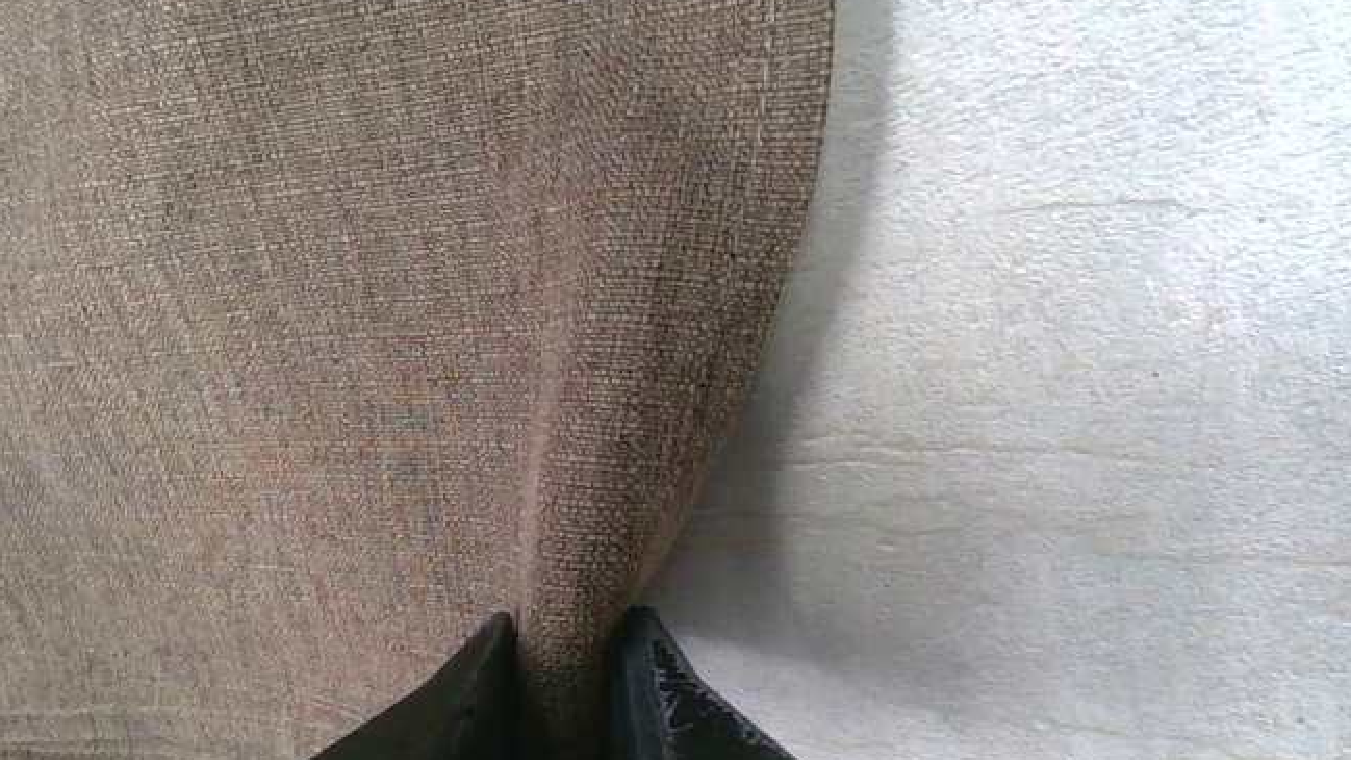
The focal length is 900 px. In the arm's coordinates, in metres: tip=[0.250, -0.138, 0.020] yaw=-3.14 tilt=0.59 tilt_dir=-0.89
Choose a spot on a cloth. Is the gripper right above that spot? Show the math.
Cloth: at (257, 273)
Spot straight below the gripper: (592, 612)
Offset right in the picture ≈ -0.061 m
Offset up in the picture ≈ 0.054 m
Picture right, in the arm's axes = (cos(yaw), sin(yaw)) = (cos(-3.14), sin(-3.14)) = (-1.000, -0.002)
Picture up, in the arm's axes = (-sin(yaw), cos(yaw)) = (0.002, -1.000)
Move = offset right × picture right + offset up × picture up = -0.061 × (-1.000, -0.002) + 0.054 × (0.002, -1.000) = (0.061, -0.054) m
Target = tip + move = (0.250, -0.138) + (0.061, -0.054) = (0.311, -0.192) m
Length of the move = √(0.061² + (-0.054)²) = 0.081 m
Lined up (within 0.02 m)? 0.081 ≥ 0.02, so no
